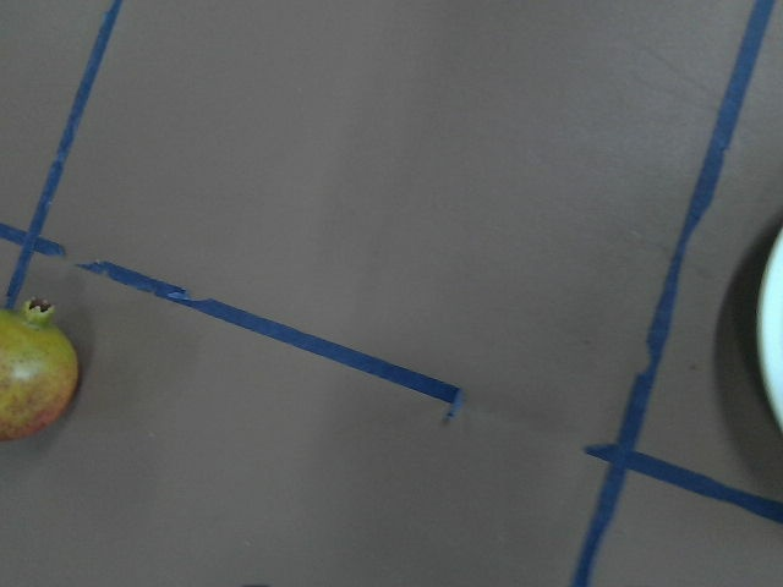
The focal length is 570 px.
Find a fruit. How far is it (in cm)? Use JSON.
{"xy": [39, 367], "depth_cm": 32.4}
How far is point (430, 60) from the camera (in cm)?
34.7
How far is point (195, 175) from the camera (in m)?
0.37
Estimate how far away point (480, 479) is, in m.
0.32
